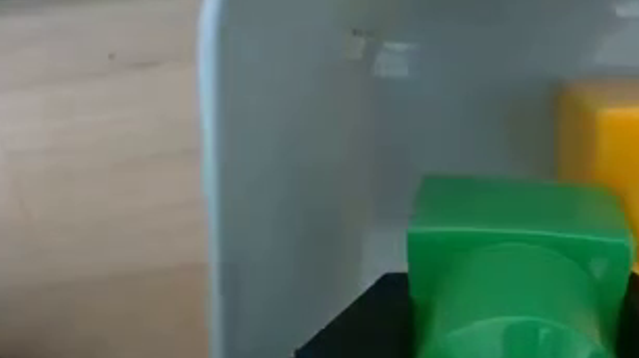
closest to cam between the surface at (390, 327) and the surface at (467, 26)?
surface at (390, 327)
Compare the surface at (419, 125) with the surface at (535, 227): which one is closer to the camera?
surface at (535, 227)
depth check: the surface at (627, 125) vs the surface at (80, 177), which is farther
surface at (80, 177)
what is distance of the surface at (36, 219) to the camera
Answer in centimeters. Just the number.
17.1
